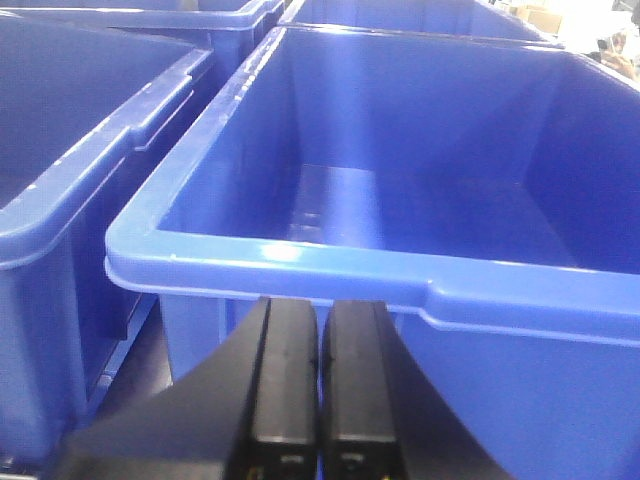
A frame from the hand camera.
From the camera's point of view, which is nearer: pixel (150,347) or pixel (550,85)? Pixel (150,347)
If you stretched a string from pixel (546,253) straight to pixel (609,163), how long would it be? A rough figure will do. 10 centimeters
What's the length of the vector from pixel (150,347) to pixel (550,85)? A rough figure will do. 52 centimeters
